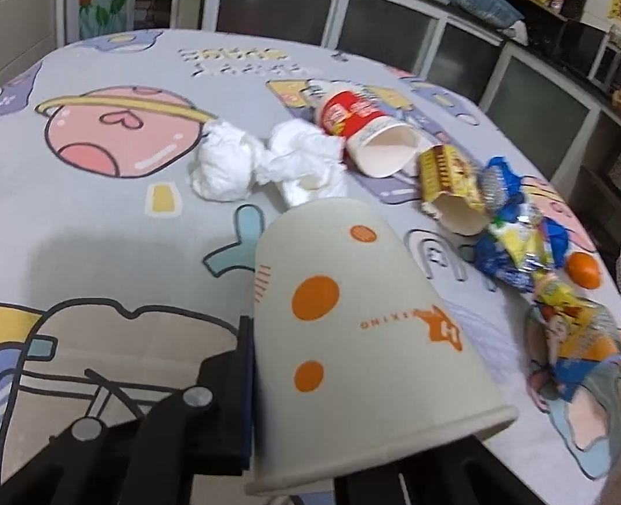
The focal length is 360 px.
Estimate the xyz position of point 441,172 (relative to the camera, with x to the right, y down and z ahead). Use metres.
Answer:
(0.128, -0.074, 0.322)

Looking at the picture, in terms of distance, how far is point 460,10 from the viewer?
1.24m

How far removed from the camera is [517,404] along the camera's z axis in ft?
0.64

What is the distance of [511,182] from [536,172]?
0.22m

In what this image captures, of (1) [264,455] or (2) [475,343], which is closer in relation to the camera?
(1) [264,455]

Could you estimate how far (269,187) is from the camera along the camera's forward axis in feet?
0.90

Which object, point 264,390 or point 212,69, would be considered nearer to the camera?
point 264,390

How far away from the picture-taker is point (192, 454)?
0.06 metres

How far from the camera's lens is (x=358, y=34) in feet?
4.09

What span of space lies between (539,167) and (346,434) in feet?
5.37

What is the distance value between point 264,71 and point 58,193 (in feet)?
1.12

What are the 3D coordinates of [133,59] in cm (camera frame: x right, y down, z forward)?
(-22.9, -26.0, 38.4)

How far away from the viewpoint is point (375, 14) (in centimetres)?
119.5

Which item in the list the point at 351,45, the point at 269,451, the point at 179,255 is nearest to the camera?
the point at 269,451

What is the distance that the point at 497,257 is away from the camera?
0.26 meters

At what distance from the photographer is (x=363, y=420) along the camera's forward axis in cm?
6.6

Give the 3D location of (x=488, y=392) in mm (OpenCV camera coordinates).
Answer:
(40, 31, 68)

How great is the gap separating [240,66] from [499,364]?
0.46m

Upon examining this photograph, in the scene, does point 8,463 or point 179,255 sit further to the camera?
point 179,255

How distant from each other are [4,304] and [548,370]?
370mm

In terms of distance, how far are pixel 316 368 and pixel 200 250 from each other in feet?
0.50

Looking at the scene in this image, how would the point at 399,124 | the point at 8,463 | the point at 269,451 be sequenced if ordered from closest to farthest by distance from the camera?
the point at 269,451
the point at 8,463
the point at 399,124

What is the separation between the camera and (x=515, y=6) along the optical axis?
1.56 m
